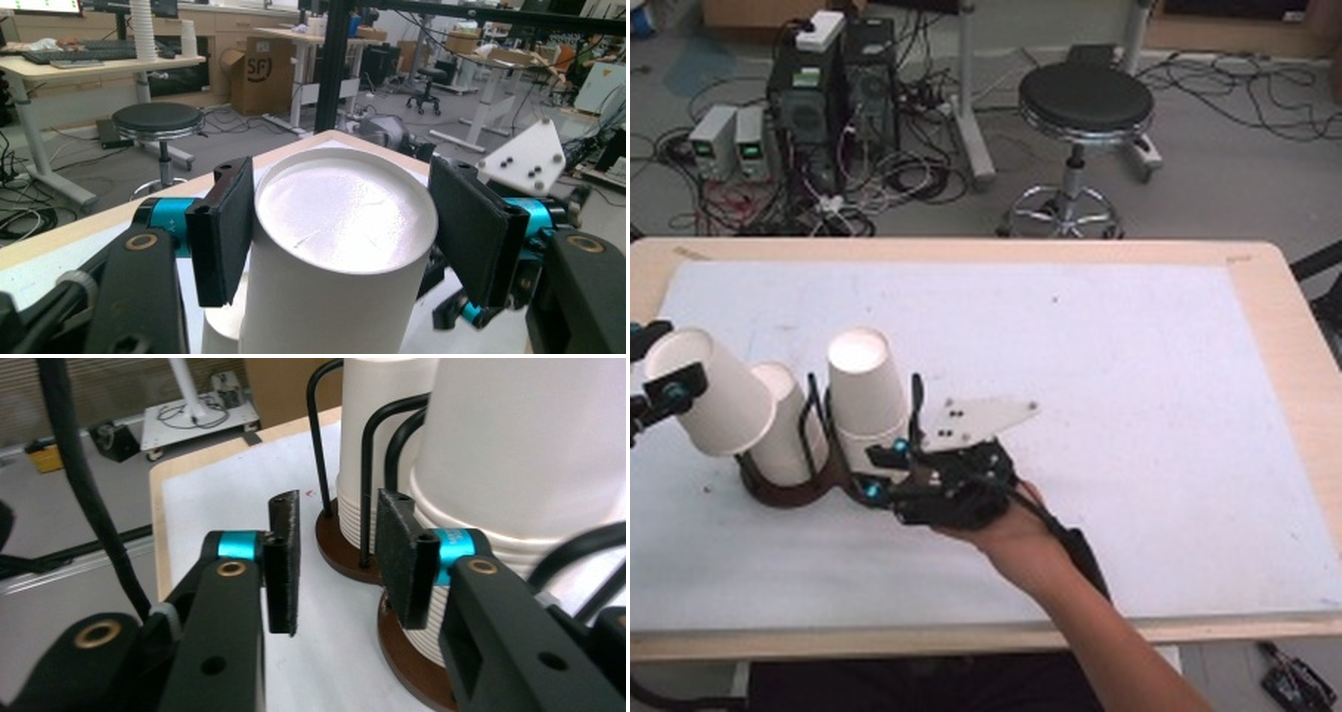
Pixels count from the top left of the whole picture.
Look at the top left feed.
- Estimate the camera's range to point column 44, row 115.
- 1.55m
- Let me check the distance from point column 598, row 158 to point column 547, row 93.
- 3.20m
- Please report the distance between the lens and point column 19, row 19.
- 1.87m
